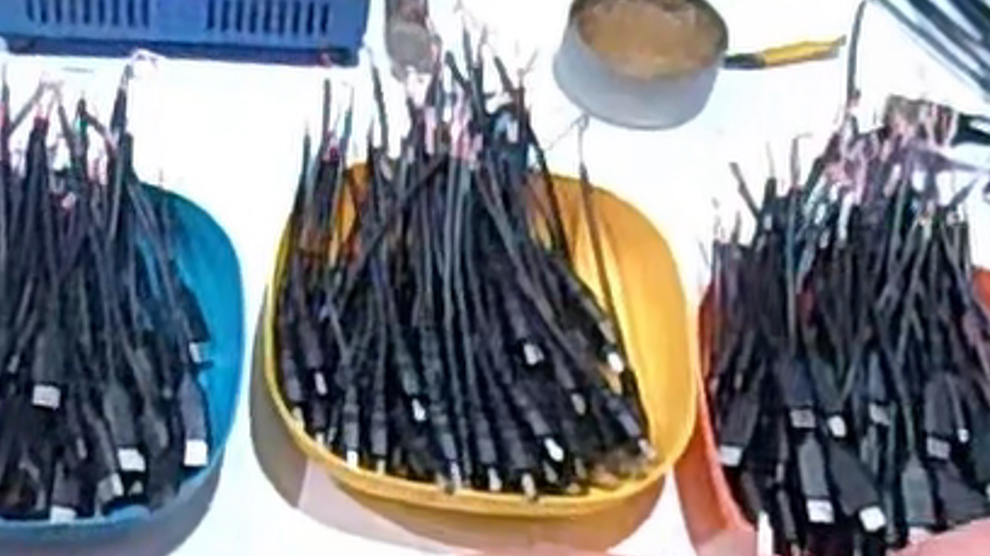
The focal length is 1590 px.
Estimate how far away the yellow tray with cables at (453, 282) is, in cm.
53.0
